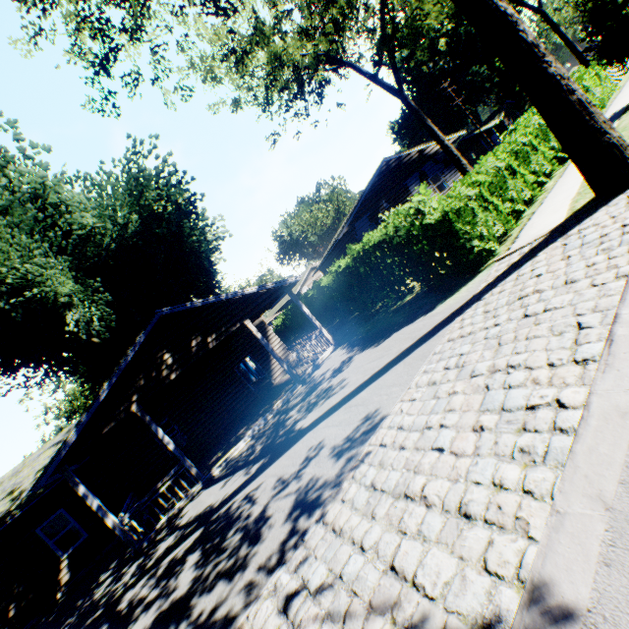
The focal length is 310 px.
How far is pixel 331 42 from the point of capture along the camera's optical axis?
21859mm

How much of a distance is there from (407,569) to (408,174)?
2510 centimetres

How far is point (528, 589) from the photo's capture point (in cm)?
227

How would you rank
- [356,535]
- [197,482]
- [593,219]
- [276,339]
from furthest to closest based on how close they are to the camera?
[276,339], [197,482], [593,219], [356,535]

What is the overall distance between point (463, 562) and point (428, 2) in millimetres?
27768

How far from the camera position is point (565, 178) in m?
10.5

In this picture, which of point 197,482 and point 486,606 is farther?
point 197,482

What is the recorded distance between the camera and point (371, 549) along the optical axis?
3.51 metres

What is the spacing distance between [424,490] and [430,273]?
7.63 metres

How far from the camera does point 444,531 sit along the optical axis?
308 centimetres

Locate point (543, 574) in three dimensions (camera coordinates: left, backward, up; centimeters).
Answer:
(-166, -228, -189)

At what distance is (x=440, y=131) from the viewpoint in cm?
6912

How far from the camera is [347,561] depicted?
11.8ft

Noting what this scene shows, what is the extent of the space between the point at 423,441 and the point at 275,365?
14.5 metres

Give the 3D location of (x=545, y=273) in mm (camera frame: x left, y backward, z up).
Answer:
(-4393, -5969, 774)

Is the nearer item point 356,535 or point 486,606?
point 486,606

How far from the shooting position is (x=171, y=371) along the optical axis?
1152 centimetres

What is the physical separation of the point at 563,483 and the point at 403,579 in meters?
1.69

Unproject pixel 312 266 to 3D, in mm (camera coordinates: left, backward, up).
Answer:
(437, -55969, 8483)

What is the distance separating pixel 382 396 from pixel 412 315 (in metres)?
4.23

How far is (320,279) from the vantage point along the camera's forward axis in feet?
57.7

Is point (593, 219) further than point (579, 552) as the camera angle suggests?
Yes

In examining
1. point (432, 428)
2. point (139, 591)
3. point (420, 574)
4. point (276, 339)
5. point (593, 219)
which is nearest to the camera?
point (420, 574)
